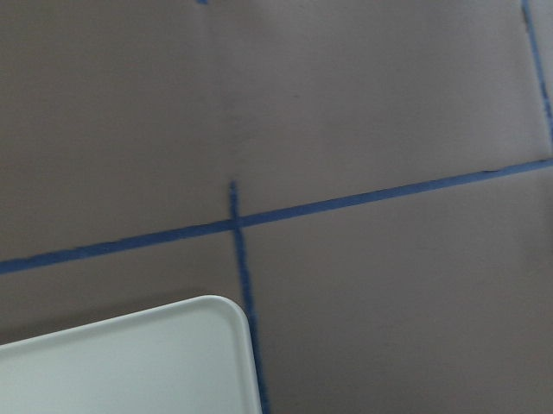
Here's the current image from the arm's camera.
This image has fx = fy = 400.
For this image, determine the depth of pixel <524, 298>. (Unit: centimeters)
44.7 centimeters

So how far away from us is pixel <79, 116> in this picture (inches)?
13.5 inches

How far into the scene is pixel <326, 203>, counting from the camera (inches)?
15.6 inches

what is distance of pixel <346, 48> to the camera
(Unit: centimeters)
41.9 centimeters

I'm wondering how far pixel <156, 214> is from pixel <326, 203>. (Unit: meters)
0.160 meters

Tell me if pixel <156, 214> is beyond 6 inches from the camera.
yes

